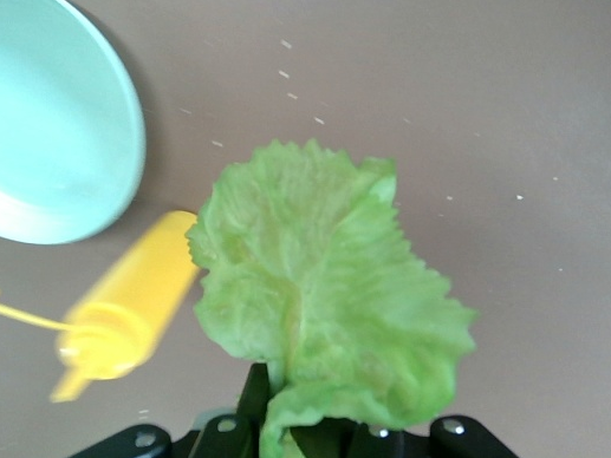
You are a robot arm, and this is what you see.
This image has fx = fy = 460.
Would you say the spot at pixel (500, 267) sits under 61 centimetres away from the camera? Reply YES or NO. YES
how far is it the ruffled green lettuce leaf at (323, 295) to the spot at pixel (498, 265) 28 centimetres
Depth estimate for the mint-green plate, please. 35 centimetres
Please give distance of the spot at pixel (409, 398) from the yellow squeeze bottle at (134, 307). 21 centimetres
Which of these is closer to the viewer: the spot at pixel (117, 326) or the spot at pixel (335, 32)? the spot at pixel (117, 326)
